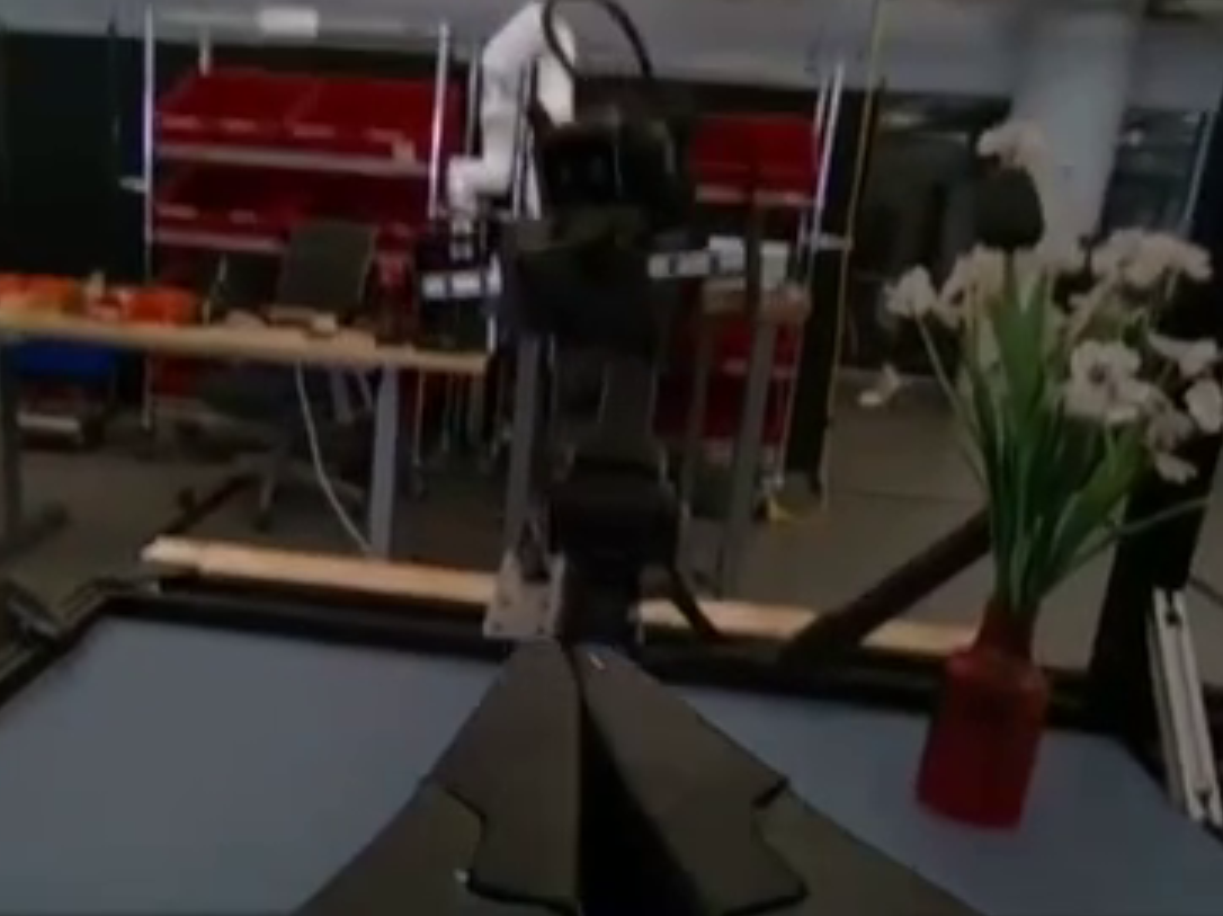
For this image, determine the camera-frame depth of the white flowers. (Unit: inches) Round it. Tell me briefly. From the lens, the white flowers are about 20in away.
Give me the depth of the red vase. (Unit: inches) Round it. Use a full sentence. The estimated depth of the red vase from the camera is 24in.
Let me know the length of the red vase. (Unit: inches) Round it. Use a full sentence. The span of the red vase along its longest direction is 5in.
